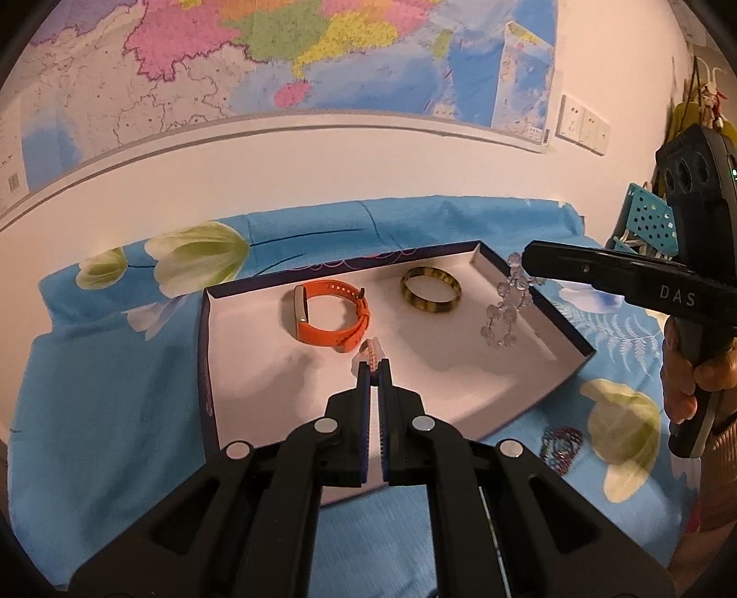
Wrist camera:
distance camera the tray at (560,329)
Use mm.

226

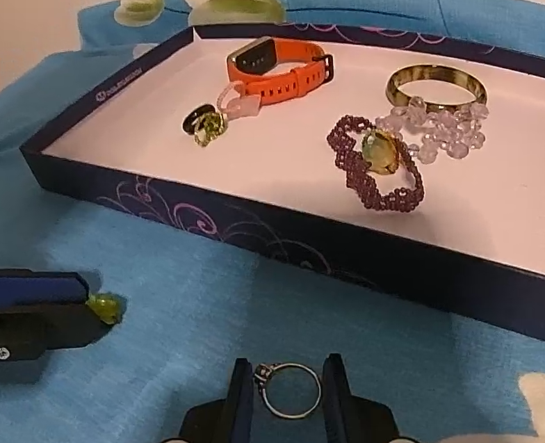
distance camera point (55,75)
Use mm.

410

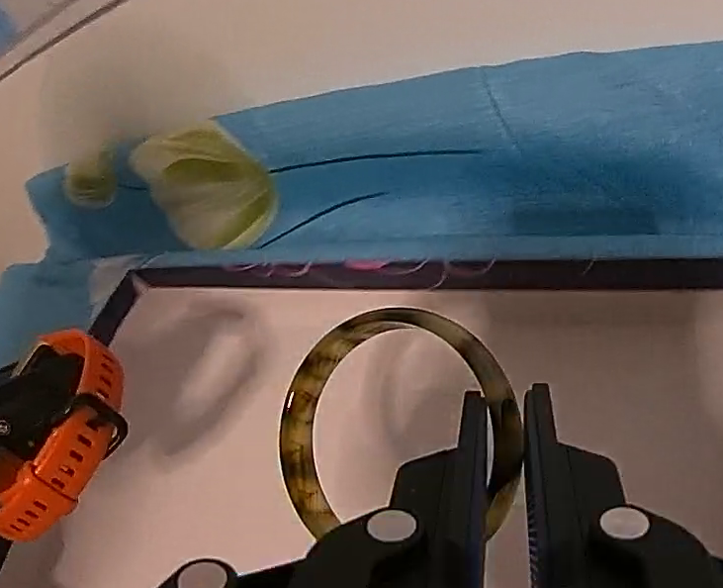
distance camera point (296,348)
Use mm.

249

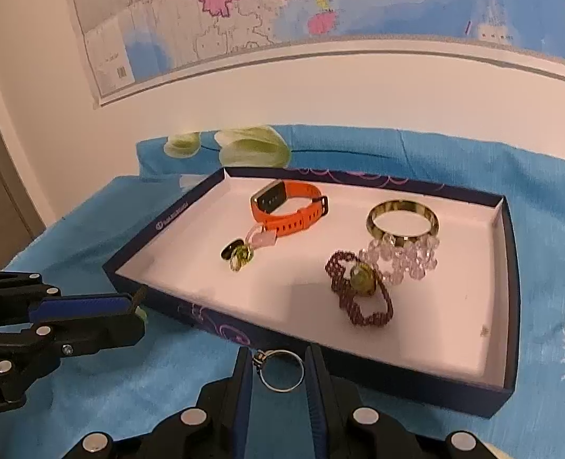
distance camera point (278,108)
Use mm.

411

